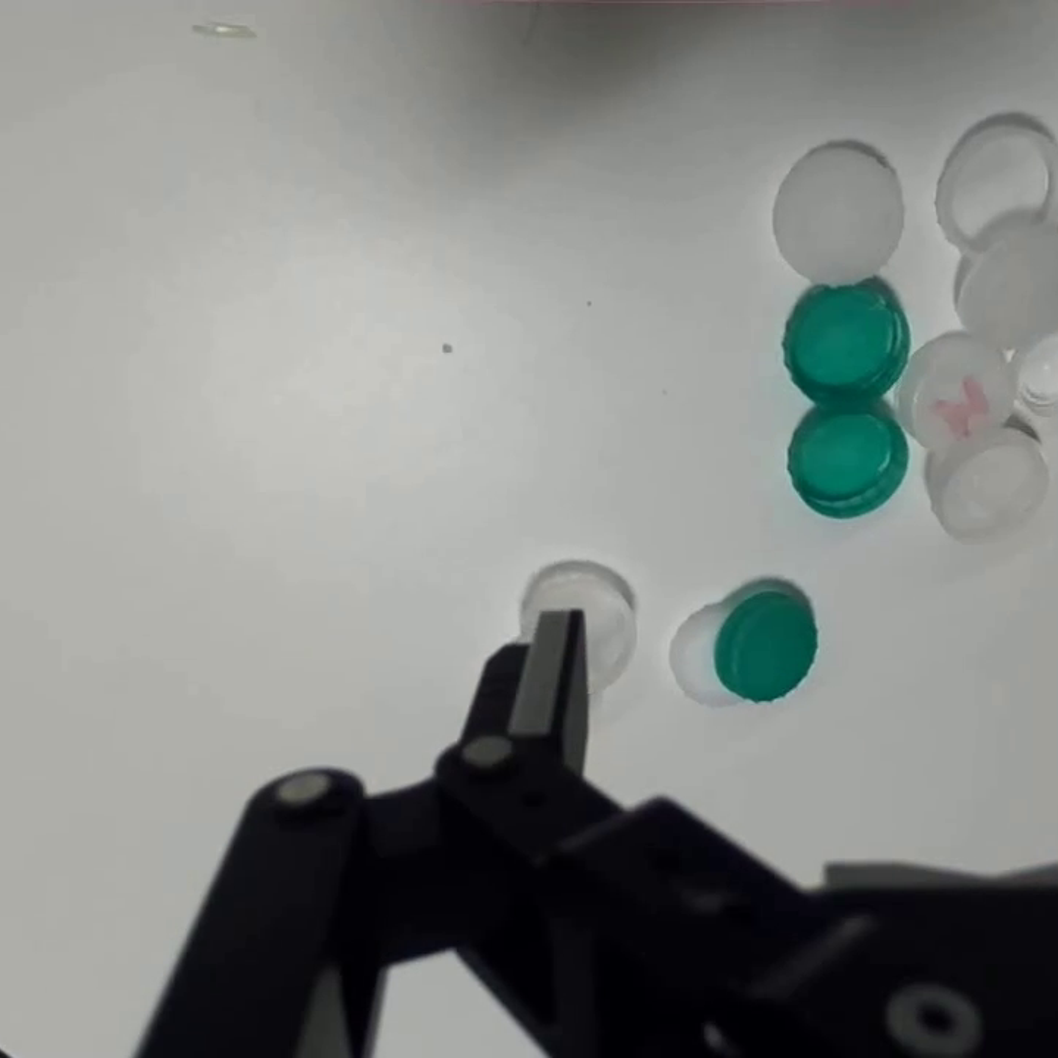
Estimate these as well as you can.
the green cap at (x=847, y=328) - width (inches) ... 1.6
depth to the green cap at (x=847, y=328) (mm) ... 324
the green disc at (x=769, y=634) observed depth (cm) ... 36.0
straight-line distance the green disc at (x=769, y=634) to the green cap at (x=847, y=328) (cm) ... 11.1
